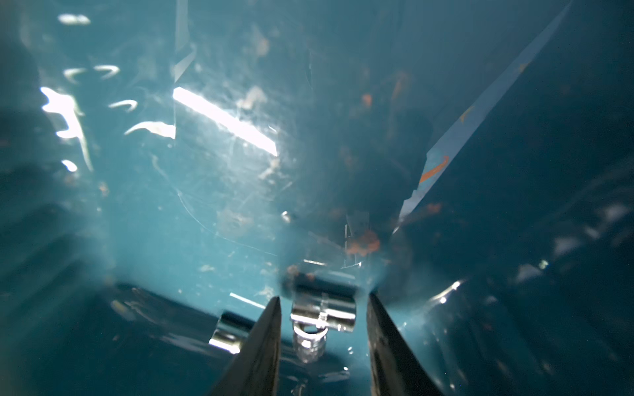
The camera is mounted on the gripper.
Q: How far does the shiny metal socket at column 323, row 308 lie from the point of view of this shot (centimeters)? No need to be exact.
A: About 9 cm from the camera.
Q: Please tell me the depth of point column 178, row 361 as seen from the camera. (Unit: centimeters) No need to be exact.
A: Looks like 12 cm.
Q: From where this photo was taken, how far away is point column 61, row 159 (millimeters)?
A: Its depth is about 68 mm.
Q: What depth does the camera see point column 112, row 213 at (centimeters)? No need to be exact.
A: It's 8 cm away.
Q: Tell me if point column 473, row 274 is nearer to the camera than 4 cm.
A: No
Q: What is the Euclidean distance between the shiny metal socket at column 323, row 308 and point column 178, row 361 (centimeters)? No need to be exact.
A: I get 9 cm.
